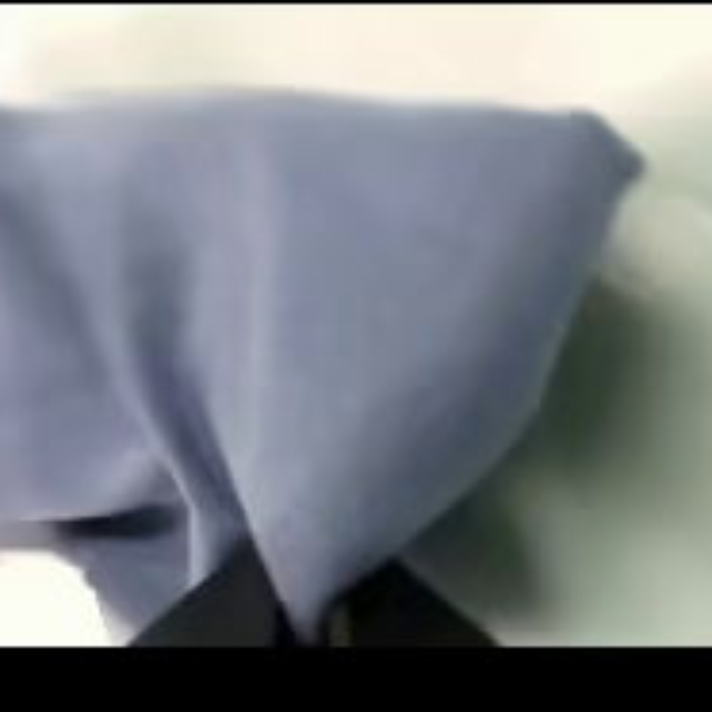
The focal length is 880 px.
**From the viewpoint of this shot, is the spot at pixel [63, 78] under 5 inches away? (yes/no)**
No.

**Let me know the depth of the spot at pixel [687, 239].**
Around 6.0 inches.

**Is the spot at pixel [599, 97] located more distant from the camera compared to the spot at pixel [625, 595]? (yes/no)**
No.

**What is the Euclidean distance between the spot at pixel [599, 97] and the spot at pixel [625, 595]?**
Around 3.9 inches.

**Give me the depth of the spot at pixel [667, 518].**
Around 6.7 inches.

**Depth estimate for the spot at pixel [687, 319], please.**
Around 6.2 inches.

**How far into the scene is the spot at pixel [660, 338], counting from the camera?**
Around 6.4 inches.

